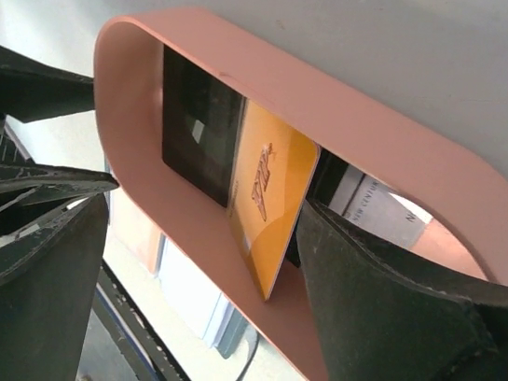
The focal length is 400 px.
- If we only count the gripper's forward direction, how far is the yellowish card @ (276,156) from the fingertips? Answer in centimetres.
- 1.7 centimetres
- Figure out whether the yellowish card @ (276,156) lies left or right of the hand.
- Right
